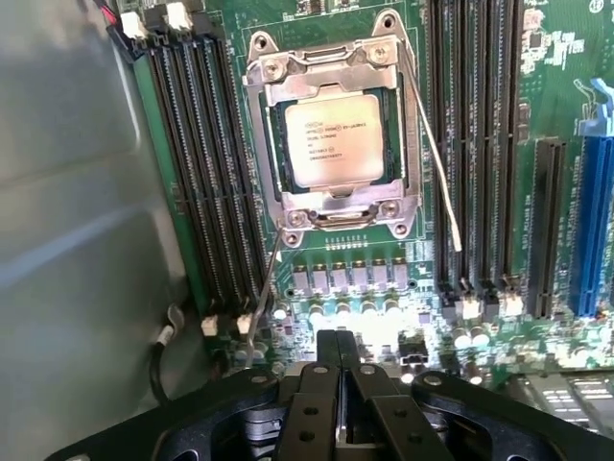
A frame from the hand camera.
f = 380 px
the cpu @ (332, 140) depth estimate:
0.174 meters.
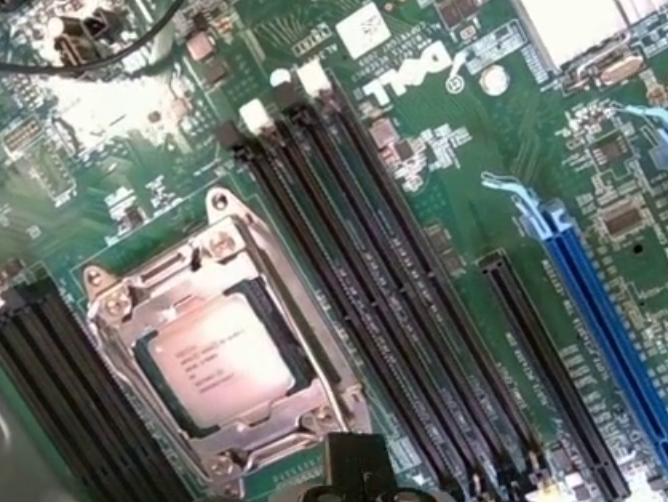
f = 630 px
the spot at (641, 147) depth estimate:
0.190 meters.
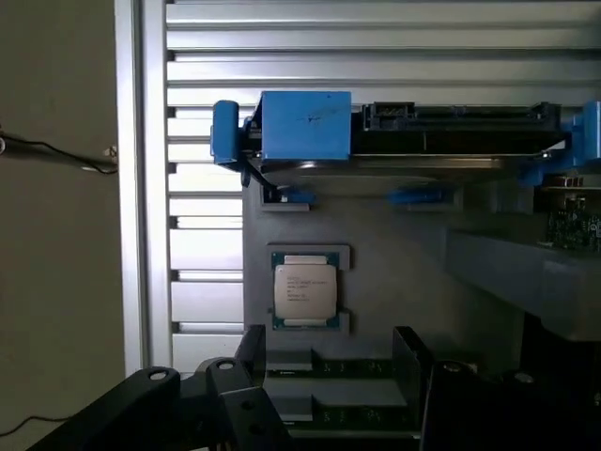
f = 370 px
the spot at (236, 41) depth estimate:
0.256 meters.
